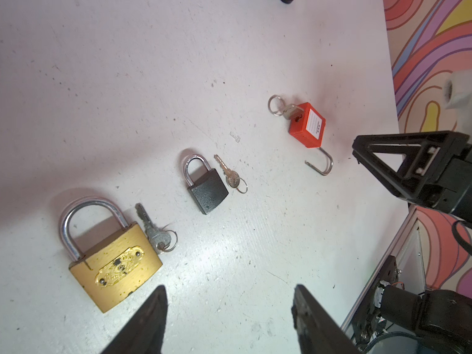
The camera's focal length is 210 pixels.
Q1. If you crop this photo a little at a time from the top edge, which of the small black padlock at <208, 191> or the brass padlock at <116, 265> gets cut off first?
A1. The small black padlock

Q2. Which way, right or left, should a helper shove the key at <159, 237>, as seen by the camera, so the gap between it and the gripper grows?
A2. Left

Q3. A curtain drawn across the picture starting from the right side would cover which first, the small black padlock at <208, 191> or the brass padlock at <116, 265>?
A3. The small black padlock

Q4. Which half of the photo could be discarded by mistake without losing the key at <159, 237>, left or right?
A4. Right

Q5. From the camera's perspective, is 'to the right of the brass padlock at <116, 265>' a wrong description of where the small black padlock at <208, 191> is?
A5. No

